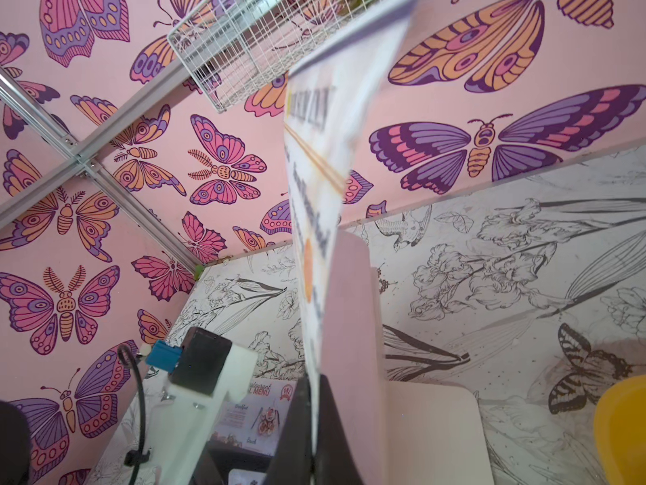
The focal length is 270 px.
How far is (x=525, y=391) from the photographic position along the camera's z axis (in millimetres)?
291

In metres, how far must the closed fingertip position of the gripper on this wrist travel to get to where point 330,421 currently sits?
0.024

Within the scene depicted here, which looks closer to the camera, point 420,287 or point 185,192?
point 420,287

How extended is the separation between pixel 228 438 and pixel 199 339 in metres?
0.321

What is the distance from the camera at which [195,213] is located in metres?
0.710

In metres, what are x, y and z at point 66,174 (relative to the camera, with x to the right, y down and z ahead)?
(-0.575, -0.140, 0.575)

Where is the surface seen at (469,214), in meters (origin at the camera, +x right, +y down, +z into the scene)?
(0.245, -0.044, 0.471)

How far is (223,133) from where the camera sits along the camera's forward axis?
54.2cm

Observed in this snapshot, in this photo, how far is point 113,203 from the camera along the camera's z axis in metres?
0.682

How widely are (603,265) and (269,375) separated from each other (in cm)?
46.6

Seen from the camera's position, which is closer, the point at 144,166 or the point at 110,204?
the point at 144,166

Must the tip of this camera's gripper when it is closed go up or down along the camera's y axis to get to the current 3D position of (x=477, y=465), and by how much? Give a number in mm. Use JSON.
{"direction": "down", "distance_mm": 149}

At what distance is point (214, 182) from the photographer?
631 mm

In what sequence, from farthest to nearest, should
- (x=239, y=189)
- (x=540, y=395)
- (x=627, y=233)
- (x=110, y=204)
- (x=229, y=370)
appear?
1. (x=110, y=204)
2. (x=239, y=189)
3. (x=627, y=233)
4. (x=540, y=395)
5. (x=229, y=370)

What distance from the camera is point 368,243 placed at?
54.0 cm

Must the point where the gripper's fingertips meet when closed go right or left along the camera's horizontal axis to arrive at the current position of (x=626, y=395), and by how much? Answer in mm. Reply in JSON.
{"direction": "right", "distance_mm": 219}

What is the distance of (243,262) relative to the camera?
0.714 metres

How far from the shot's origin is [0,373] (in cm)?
46.1

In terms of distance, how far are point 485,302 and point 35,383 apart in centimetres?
79.4

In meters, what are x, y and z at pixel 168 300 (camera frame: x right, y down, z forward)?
(-0.448, 0.155, 0.765)

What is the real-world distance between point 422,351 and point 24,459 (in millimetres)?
362

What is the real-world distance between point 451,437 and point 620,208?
0.346 meters

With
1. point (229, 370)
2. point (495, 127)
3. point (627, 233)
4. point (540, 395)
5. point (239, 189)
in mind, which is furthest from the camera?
point (239, 189)

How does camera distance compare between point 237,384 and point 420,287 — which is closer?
point 237,384

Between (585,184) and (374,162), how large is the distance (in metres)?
0.312

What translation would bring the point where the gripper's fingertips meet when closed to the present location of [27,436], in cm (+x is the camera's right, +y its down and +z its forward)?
(-10.6, 1.8, 0.1)

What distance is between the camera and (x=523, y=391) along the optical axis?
29.1 cm
